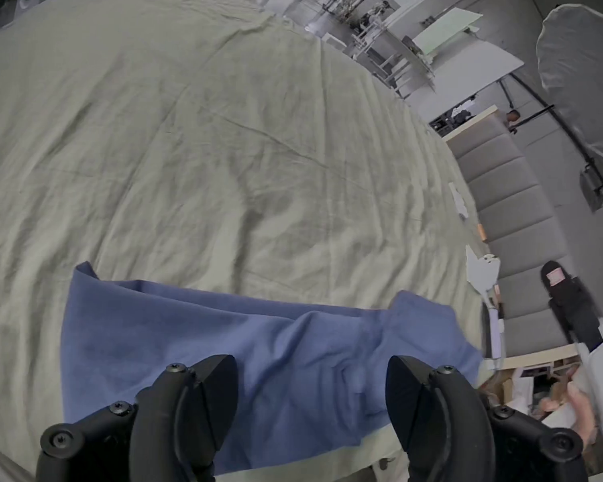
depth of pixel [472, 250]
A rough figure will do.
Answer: 59 centimeters
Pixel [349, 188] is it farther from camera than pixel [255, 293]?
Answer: yes
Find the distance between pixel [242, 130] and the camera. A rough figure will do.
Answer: 24 centimeters
